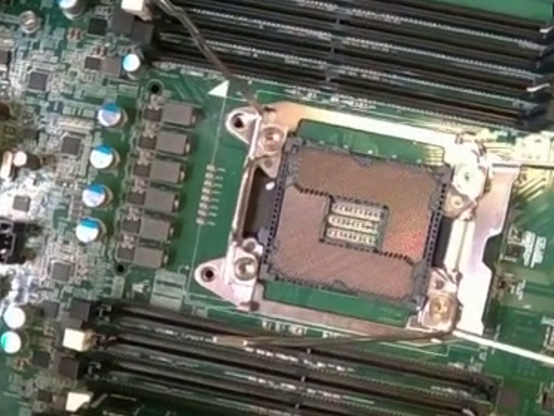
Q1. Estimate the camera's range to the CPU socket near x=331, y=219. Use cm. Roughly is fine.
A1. 21 centimeters, roughly.

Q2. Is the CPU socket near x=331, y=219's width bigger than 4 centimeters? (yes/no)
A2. yes

